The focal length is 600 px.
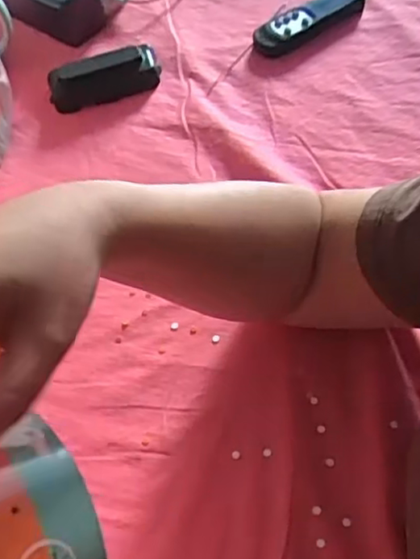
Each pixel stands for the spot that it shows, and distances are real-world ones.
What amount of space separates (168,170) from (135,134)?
0.05 m

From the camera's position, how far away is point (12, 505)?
23.6 cm

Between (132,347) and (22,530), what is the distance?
8.63 inches

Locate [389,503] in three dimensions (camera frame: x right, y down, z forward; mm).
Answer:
(109, 137, 359)

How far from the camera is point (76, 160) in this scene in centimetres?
55.9

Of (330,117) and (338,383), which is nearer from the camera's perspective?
(338,383)

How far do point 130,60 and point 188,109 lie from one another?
3.22 inches

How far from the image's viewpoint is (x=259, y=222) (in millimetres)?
343

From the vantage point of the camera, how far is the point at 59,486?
0.848 feet

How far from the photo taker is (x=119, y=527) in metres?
0.37

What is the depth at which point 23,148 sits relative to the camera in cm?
57.8

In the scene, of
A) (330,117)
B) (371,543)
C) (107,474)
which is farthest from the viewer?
(330,117)

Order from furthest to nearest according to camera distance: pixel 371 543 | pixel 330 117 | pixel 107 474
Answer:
pixel 330 117, pixel 107 474, pixel 371 543

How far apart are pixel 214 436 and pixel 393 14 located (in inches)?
18.04

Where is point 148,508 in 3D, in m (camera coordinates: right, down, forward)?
(-0.040, 0.149, 0.375)

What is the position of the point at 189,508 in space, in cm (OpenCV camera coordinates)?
(-1.3, 14.8, 37.3)

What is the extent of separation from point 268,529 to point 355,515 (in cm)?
5.4

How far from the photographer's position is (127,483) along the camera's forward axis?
387 mm

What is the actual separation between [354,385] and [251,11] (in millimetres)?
434

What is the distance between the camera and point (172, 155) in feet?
1.80

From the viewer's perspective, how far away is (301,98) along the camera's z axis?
577 millimetres

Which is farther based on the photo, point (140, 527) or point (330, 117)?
point (330, 117)

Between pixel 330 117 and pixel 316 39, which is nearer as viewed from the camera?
pixel 330 117
